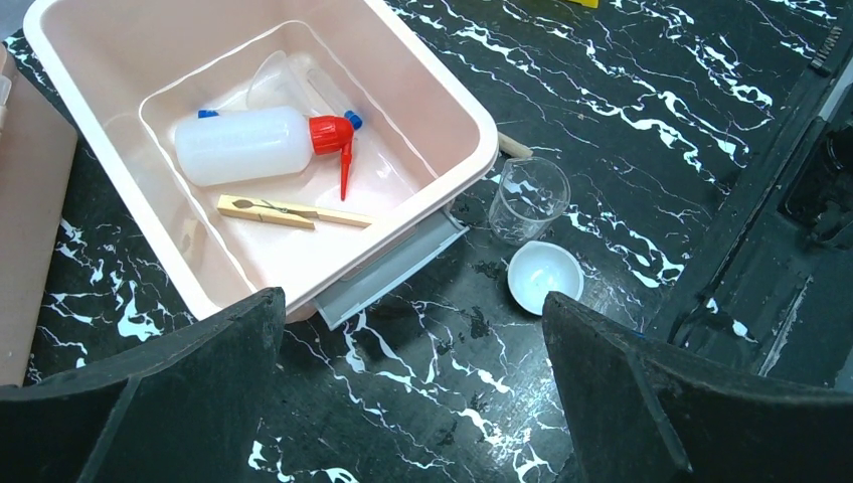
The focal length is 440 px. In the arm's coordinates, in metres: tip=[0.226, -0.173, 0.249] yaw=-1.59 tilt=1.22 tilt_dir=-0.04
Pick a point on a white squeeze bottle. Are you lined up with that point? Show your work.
White squeeze bottle: at (241, 147)
Going straight down, the gripper lands at: (404, 358)
Error right in the image ≈ -0.142 m
Error up in the image ≈ 0.171 m
Image right, in the arm's axes = (cos(yaw), sin(yaw)) = (cos(-1.59), sin(-1.59)) = (-0.019, -1.000)
Image up, in the arm's axes = (-sin(yaw), cos(yaw)) = (1.000, -0.019)
Move = error right · image right + error up · image up = -0.142 · (-0.019, -1.000) + 0.171 · (1.000, -0.019) = (0.174, 0.139) m
Goal = tip + move = (0.226, -0.173) + (0.174, 0.139) = (0.400, -0.034) m
Distance to move = √(0.174² + 0.139²) = 0.223 m
Lined up (within 0.02 m)? 0.223 ≥ 0.02, so no
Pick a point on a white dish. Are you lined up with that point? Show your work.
White dish: at (544, 274)
Going straight down, the gripper lands at: (404, 358)
Error right in the image ≈ 0.122 m
Error up in the image ≈ 0.070 m
Image right, in the arm's axes = (cos(yaw), sin(yaw)) = (cos(-1.59), sin(-1.59)) = (-0.019, -1.000)
Image up, in the arm's axes = (-sin(yaw), cos(yaw)) = (1.000, -0.019)
Move = error right · image right + error up · image up = 0.122 · (-0.019, -1.000) + 0.070 · (1.000, -0.019) = (0.068, -0.123) m
Goal = tip + move = (0.226, -0.173) + (0.068, -0.123) = (0.294, -0.296) m
Distance to move = √(0.068² + (-0.123)²) = 0.141 m
Lined up (within 0.02 m)? 0.141 ≥ 0.02, so no
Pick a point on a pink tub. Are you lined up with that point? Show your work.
Pink tub: at (433, 90)
Going straight down, the gripper lands at: (404, 358)
Error right in the image ≈ 0.016 m
Error up in the image ≈ 0.165 m
Image right, in the arm's axes = (cos(yaw), sin(yaw)) = (cos(-1.59), sin(-1.59)) = (-0.019, -1.000)
Image up, in the arm's axes = (-sin(yaw), cos(yaw)) = (1.000, -0.019)
Move = error right · image right + error up · image up = 0.016 · (-0.019, -1.000) + 0.165 · (1.000, -0.019) = (0.165, -0.019) m
Goal = tip + move = (0.226, -0.173) + (0.165, -0.019) = (0.391, -0.192) m
Distance to move = √(0.165² + (-0.019)²) = 0.166 m
Lined up (within 0.02 m)? 0.166 ≥ 0.02, so no
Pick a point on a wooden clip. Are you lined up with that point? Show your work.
Wooden clip: at (293, 210)
Going straight down, the gripper lands at: (404, 358)
Error right in the image ≈ -0.103 m
Error up in the image ≈ 0.129 m
Image right, in the arm's axes = (cos(yaw), sin(yaw)) = (cos(-1.59), sin(-1.59)) = (-0.019, -1.000)
Image up, in the arm's axes = (-sin(yaw), cos(yaw)) = (1.000, -0.019)
Move = error right · image right + error up · image up = -0.103 · (-0.019, -1.000) + 0.129 · (1.000, -0.019) = (0.131, 0.101) m
Goal = tip + move = (0.226, -0.173) + (0.131, 0.101) = (0.357, -0.072) m
Distance to move = √(0.131² + 0.101²) = 0.165 m
Lined up (within 0.02 m)? 0.165 ≥ 0.02, so no
